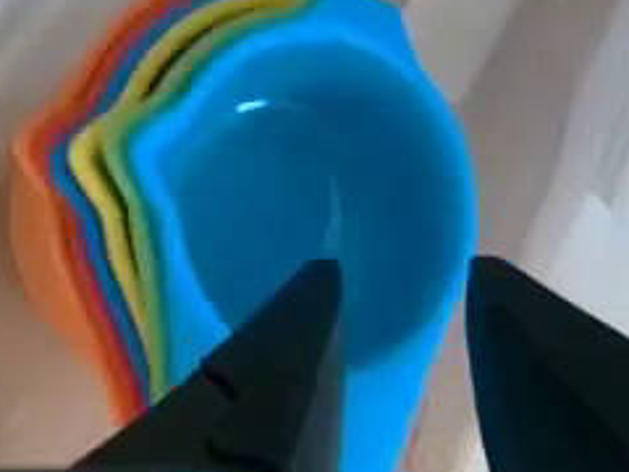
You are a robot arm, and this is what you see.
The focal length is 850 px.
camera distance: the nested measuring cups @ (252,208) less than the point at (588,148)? yes
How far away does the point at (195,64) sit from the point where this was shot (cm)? approximately 13.6cm
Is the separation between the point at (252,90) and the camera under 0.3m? yes
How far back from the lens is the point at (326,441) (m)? approximately 0.080m
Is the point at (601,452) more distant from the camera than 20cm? no
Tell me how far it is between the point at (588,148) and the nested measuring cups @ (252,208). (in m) approximately 0.163m
